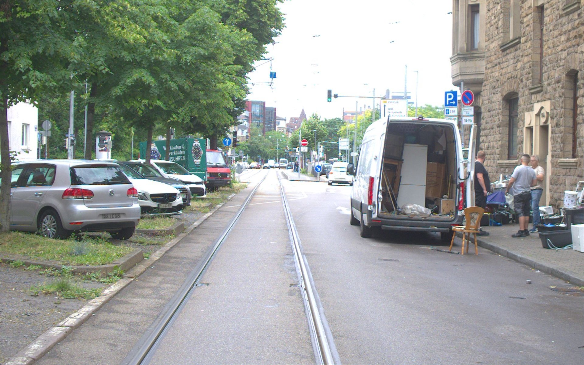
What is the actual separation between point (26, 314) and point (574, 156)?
54.7 feet

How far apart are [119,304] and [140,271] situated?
297 cm

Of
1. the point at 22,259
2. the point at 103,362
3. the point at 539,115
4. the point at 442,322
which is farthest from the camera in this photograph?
the point at 539,115

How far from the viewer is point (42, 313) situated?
32.7 feet

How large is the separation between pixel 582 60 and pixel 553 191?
14.1 ft

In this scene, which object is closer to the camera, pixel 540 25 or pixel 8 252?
pixel 8 252

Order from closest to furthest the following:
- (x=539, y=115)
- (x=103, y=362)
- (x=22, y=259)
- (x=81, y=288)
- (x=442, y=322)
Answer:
(x=103, y=362)
(x=442, y=322)
(x=81, y=288)
(x=22, y=259)
(x=539, y=115)

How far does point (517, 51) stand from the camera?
30697 millimetres

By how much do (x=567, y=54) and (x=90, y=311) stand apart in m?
17.0

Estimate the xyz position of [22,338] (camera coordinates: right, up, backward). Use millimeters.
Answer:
(-2220, -1313, -8647)

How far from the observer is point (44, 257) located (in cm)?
1417

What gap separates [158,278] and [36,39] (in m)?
4.34

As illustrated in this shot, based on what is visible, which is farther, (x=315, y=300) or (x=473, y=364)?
(x=315, y=300)

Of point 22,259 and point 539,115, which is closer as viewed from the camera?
point 22,259

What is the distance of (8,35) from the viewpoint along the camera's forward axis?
15407 mm

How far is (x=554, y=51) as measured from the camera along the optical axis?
25494 millimetres

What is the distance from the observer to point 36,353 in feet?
26.0

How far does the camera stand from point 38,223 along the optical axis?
60.8ft

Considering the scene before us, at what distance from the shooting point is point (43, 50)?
15.2 metres

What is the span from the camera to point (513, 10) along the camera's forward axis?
3137cm

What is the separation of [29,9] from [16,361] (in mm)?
8593

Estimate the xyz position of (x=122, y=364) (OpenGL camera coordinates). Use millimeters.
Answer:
(-1292, -1415, -8013)

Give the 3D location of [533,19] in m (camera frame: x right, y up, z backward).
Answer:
(6.51, 4.25, -27.91)
